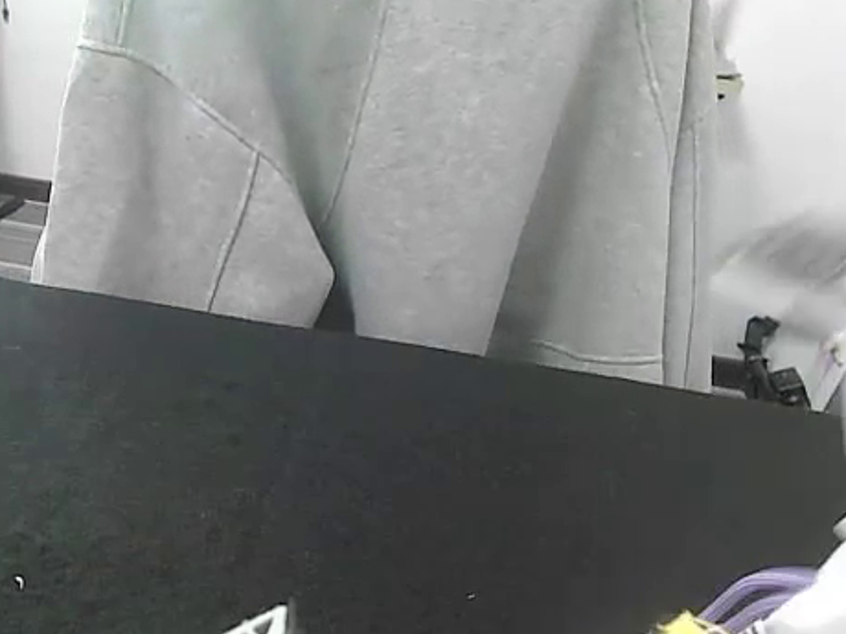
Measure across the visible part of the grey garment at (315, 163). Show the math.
True size ≈ 52.6 cm
Edge pixels: (60, 157), (707, 173)
Size in pixels = √((707 − 60)² + (173 − 157)²) = 647 px
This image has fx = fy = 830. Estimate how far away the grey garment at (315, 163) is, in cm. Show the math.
Distance = focal length × true size ÷ size in pixels = 830 × 52.6 ÷ 647 = 67.5 cm
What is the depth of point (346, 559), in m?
0.399
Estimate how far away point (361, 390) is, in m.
0.503
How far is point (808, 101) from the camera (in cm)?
155.2
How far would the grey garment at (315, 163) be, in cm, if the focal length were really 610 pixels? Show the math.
Distance = focal length × true size ÷ size in pixels = 610 × 52.6 ÷ 647 = 49.6 cm
